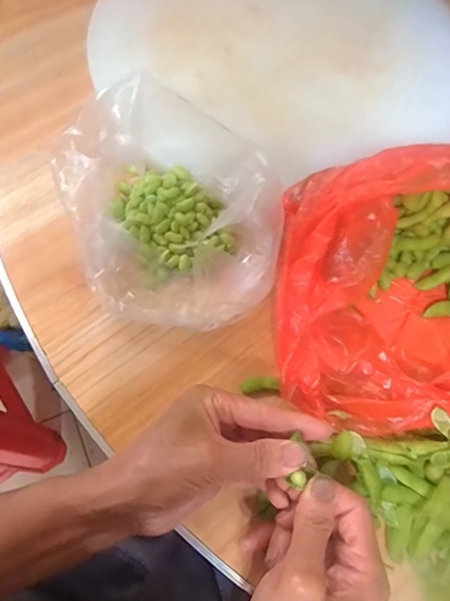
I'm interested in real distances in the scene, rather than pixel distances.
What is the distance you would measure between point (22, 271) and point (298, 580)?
32.9 centimetres

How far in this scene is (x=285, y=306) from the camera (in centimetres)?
36.4

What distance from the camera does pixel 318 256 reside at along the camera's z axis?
1.166 ft

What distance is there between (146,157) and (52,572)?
0.329 meters

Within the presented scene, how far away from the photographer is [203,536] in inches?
13.10

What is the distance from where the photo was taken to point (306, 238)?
36.9cm

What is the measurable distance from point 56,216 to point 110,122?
114 mm

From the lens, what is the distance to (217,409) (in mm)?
311

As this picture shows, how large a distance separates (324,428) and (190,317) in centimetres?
14.2

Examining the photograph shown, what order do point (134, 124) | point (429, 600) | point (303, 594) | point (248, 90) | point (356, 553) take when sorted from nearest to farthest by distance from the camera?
point (303, 594), point (356, 553), point (429, 600), point (134, 124), point (248, 90)

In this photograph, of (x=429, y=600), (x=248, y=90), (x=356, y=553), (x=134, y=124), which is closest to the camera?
(x=356, y=553)

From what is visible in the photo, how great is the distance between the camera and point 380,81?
0.484 meters

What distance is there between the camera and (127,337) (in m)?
0.390

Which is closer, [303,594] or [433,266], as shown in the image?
[303,594]

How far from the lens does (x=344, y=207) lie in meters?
0.361

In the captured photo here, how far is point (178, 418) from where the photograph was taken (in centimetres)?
30.6

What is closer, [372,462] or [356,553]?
[356,553]

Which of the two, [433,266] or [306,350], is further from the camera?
[433,266]

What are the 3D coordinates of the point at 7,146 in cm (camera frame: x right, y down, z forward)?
(-22.3, -15.8, 46.7)

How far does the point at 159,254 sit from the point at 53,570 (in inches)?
9.91

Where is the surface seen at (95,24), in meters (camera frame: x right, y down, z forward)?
(-0.137, -0.292, 0.481)

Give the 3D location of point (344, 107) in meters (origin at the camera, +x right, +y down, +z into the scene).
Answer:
(0.125, -0.202, 0.474)

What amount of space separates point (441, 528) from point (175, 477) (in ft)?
0.641
